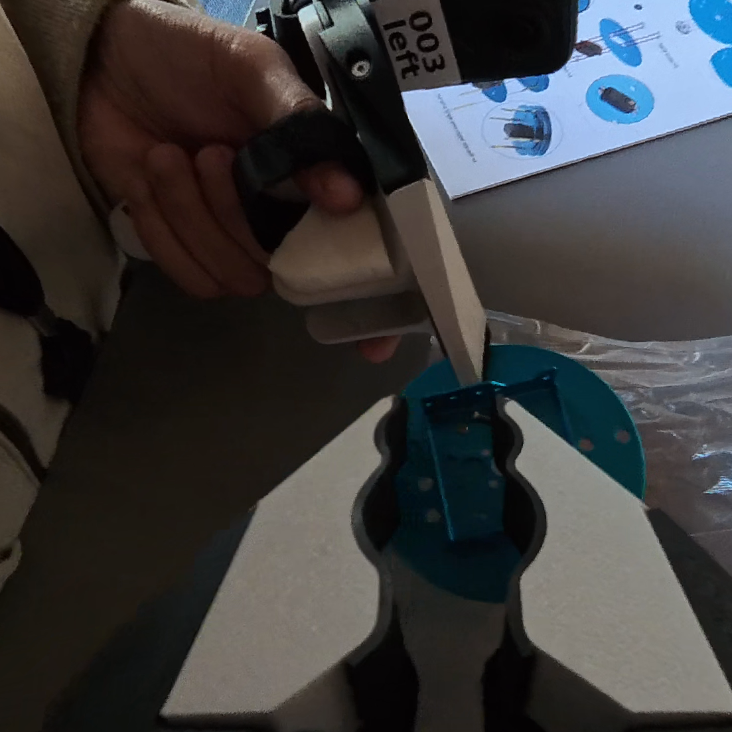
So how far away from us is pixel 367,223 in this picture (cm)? 18.2
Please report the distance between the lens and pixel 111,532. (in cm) 23.9
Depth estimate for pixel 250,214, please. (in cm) 19.0
